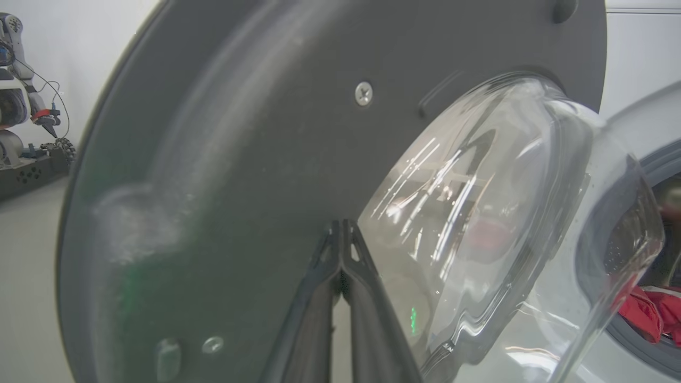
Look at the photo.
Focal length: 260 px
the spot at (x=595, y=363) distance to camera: 0.387 m.
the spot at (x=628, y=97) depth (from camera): 0.288 m.
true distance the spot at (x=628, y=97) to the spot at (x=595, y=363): 0.395 m.
